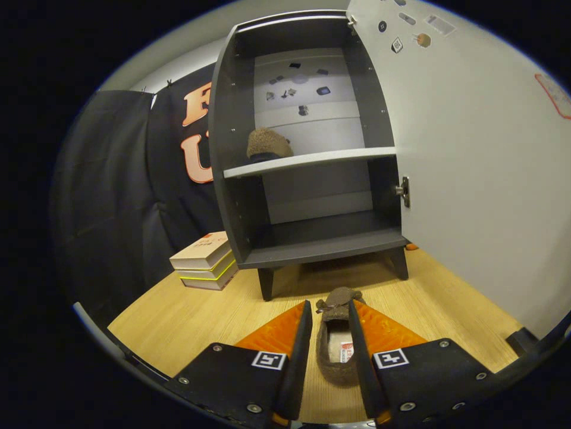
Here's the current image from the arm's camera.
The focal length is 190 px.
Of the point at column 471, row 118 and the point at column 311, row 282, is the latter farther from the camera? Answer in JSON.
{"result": true}
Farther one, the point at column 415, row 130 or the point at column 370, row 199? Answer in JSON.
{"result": "point at column 370, row 199"}
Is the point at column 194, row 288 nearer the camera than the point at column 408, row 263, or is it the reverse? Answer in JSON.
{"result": "point at column 408, row 263"}
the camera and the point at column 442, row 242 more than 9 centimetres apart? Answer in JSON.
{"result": true}
